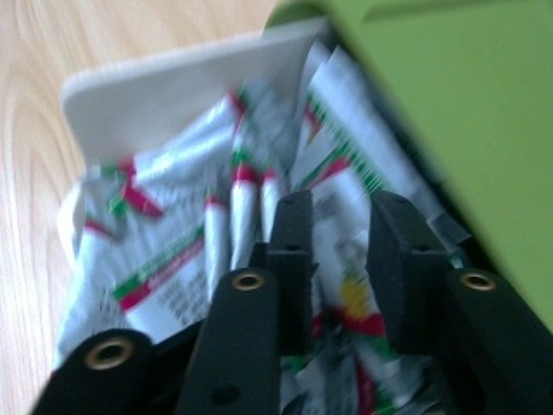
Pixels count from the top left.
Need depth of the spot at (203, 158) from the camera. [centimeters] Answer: around 14.2 centimeters
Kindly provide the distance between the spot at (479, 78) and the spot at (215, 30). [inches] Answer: around 8.5 inches
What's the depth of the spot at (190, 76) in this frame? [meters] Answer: around 0.128 meters
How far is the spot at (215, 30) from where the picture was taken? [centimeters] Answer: around 28.6 centimeters
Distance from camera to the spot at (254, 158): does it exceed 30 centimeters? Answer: nope
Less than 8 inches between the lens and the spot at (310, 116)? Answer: yep
